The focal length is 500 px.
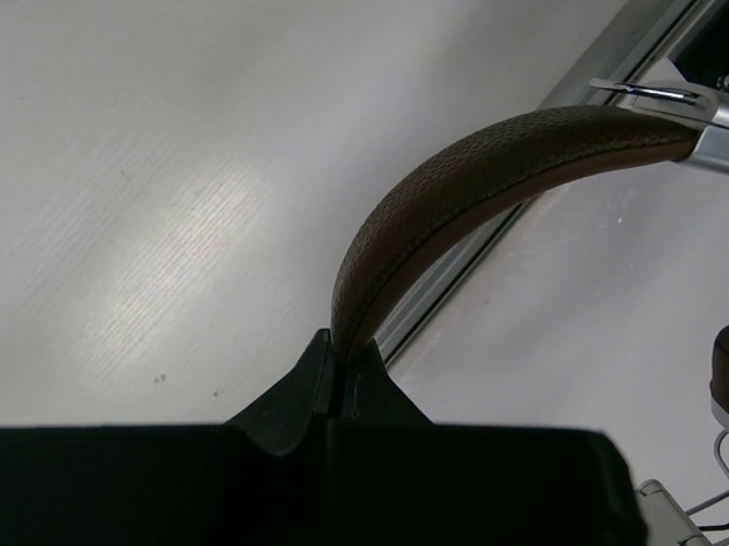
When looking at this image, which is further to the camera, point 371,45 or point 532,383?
point 532,383

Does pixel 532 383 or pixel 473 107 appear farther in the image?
pixel 532 383

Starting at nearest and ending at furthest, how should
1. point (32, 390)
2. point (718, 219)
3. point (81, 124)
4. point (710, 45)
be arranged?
point (81, 124) < point (32, 390) < point (710, 45) < point (718, 219)

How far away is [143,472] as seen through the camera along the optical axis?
0.104ft

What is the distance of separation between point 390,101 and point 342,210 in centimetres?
8.1

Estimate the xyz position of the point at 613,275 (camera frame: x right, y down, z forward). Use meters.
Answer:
(0.195, 0.002, 0.383)

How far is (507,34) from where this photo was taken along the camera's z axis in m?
0.35

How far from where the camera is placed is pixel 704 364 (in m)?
0.41

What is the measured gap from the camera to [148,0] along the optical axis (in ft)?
1.01

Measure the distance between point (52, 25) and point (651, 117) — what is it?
0.34 m

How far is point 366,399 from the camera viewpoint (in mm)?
91

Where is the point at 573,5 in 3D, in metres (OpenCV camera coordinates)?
(0.148, -0.189, 0.350)

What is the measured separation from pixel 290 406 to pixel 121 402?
1.025 feet

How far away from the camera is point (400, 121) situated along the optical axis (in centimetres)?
34.5

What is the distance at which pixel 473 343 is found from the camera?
0.38 metres

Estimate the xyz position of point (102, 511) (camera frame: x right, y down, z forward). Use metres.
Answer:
(-0.016, 0.015, 0.030)

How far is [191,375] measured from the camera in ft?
1.16

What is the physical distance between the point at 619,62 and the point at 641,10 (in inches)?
1.50

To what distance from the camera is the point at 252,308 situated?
13.81 inches

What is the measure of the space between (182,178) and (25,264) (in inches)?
4.61

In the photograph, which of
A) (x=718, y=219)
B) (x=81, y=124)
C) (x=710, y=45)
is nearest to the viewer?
(x=81, y=124)

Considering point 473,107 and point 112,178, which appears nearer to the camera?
point 112,178

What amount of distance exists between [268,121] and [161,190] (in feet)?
0.28
